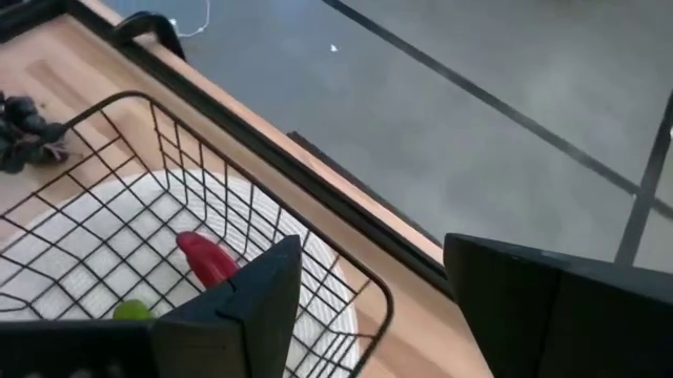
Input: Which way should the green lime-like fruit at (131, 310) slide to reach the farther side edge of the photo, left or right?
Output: right
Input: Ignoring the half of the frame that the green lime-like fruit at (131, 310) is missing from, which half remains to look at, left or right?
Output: left
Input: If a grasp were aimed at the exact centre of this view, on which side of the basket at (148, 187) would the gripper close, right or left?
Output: right
